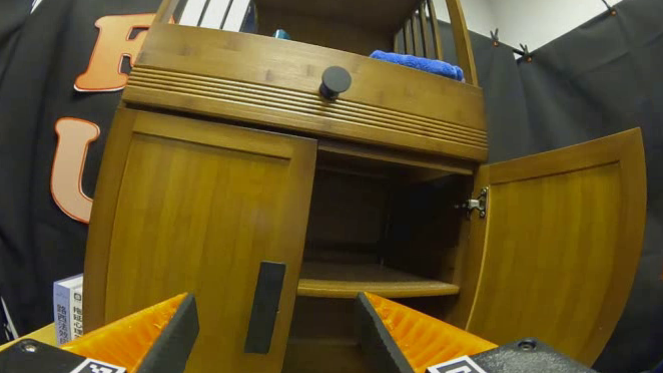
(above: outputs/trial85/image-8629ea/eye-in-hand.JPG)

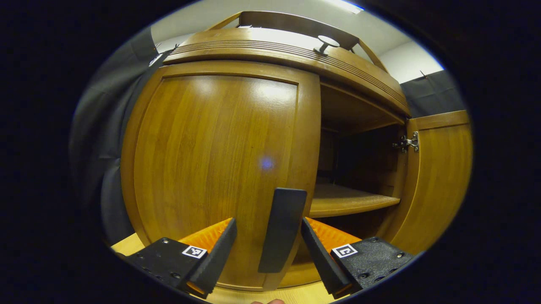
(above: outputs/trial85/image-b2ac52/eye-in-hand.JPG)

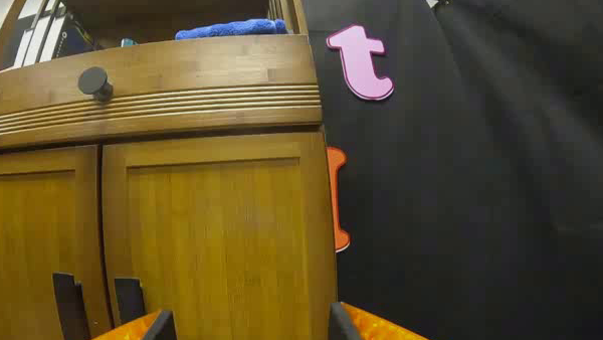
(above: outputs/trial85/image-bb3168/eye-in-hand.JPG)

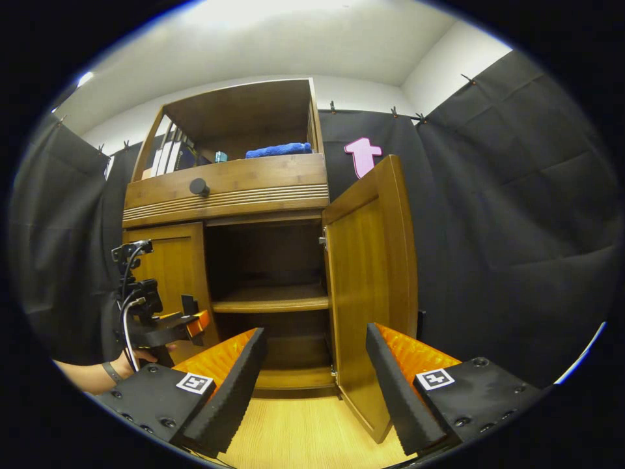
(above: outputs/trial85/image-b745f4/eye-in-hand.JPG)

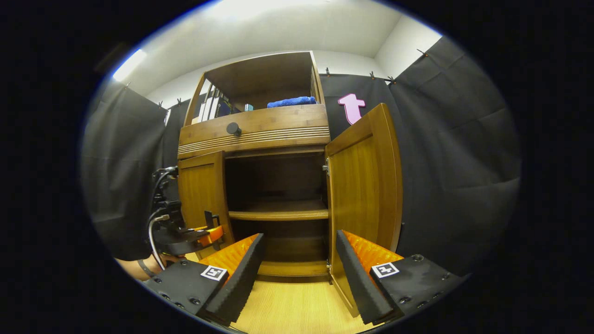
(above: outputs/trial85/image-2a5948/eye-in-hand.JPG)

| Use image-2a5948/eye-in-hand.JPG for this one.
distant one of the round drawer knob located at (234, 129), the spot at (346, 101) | the spot at (346, 101) |
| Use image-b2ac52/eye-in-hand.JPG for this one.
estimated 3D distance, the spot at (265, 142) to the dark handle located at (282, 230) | 12cm |
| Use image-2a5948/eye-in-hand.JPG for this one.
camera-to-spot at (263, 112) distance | 24cm |
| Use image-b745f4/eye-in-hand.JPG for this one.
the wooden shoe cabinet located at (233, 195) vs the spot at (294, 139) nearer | the wooden shoe cabinet located at (233, 195) |
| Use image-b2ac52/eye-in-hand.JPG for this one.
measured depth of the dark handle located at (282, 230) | 13cm |
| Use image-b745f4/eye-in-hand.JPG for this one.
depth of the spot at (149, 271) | 22cm |
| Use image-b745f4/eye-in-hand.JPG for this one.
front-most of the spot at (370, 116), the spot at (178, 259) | the spot at (178, 259) |
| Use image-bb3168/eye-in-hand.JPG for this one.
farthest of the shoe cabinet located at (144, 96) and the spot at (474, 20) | the spot at (474, 20) |
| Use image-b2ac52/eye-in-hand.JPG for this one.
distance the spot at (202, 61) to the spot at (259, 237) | 30cm |
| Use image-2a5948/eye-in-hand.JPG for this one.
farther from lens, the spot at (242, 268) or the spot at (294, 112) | the spot at (294, 112) |
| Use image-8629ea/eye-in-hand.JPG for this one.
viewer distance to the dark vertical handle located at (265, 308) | 37cm |
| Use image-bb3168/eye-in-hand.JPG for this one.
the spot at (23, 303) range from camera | 30cm |
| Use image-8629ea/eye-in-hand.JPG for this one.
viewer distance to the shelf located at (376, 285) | 49cm |
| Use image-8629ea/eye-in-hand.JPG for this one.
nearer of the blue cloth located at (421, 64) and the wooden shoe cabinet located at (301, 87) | the wooden shoe cabinet |
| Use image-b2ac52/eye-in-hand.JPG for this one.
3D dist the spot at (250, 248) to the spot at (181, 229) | 10cm |
